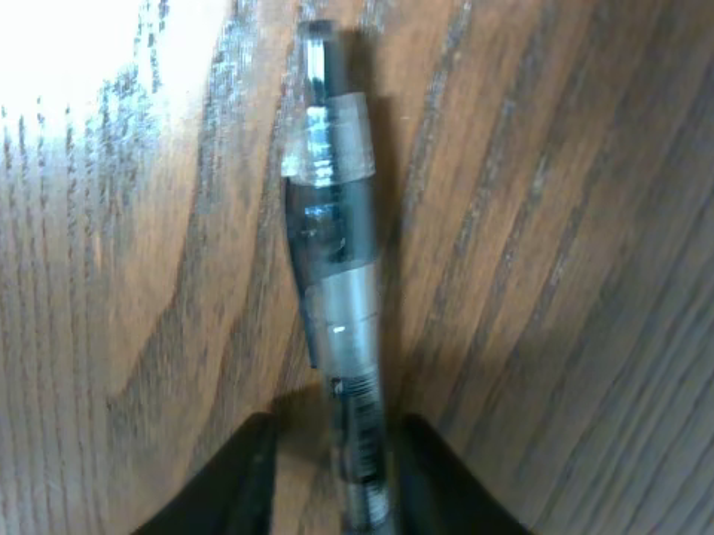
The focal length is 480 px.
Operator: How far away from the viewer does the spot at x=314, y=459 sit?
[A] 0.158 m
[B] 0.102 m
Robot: B
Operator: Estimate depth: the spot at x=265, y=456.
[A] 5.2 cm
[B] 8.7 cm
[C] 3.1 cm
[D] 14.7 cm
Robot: B
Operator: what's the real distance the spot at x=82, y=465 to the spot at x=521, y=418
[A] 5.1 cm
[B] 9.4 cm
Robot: B
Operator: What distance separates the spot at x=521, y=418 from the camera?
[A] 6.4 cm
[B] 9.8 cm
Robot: B
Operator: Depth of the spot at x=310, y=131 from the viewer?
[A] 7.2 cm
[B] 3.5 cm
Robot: A
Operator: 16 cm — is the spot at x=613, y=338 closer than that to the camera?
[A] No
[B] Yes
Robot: B
